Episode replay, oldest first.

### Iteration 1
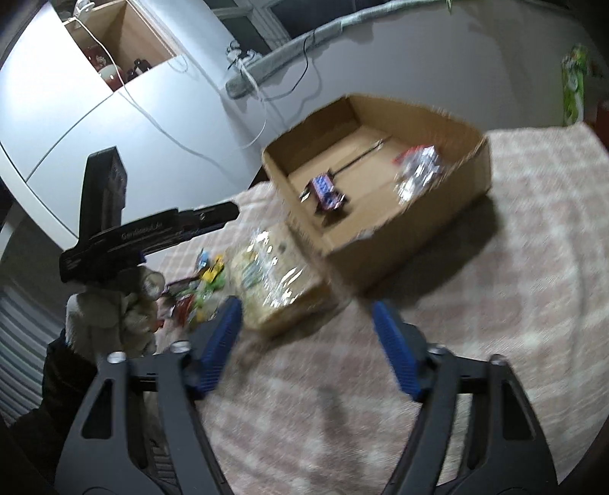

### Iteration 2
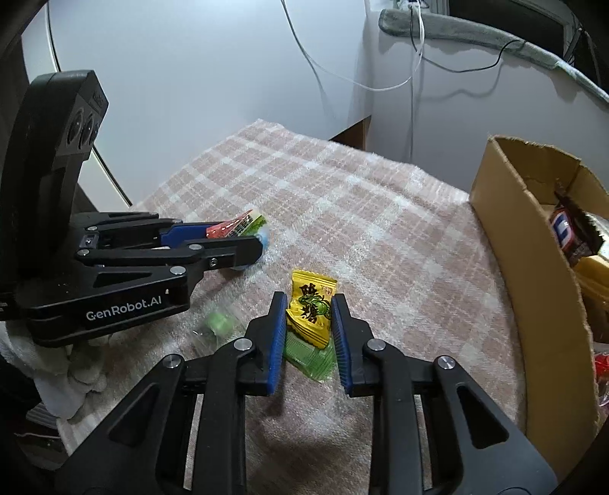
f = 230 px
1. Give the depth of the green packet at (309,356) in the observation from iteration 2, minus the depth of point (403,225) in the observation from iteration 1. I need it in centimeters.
-2.6 cm
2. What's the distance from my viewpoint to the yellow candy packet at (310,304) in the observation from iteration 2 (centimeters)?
12.2 cm
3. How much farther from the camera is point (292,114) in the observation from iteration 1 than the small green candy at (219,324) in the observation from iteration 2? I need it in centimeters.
55.3 cm
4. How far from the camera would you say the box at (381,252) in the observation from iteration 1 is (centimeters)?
15.1 cm
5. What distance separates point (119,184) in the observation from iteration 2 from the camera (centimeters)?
22.9 cm
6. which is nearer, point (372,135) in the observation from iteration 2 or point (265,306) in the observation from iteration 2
point (265,306) in the observation from iteration 2
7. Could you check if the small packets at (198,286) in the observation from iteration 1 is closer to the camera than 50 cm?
yes
